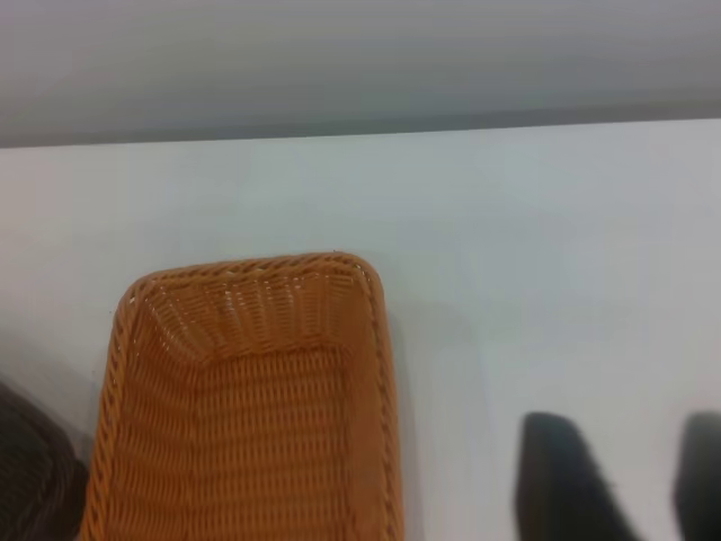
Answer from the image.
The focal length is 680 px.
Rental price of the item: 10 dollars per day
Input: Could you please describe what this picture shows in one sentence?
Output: An empty orange-brown wicker basket sits on a white surface, with a dark object at the left edge and blurry dark gripper fingers at the lower right.
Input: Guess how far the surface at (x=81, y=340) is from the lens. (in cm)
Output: 61.7
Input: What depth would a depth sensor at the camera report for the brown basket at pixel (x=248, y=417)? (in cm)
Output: 55.7
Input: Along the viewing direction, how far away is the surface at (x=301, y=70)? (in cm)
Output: 71.0
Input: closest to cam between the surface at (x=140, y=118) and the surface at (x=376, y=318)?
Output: surface at (x=376, y=318)
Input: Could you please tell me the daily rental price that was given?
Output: 10 dollars per day
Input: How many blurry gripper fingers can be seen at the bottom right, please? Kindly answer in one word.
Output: Two
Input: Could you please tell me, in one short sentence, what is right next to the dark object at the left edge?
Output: An orange-brown wicker basket is next to the dark object.
